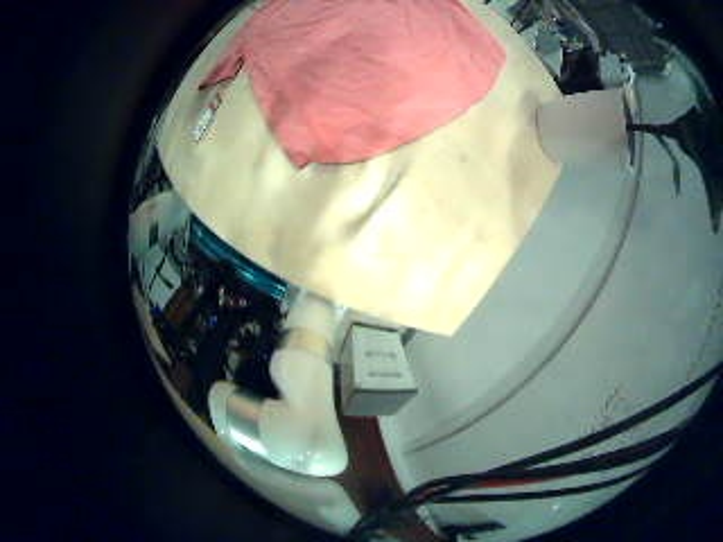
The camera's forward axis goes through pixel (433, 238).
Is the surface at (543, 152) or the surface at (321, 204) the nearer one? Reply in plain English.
The surface at (321, 204).
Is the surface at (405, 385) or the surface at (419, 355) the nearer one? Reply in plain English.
The surface at (405, 385).
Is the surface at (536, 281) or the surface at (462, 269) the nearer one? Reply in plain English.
The surface at (462, 269).
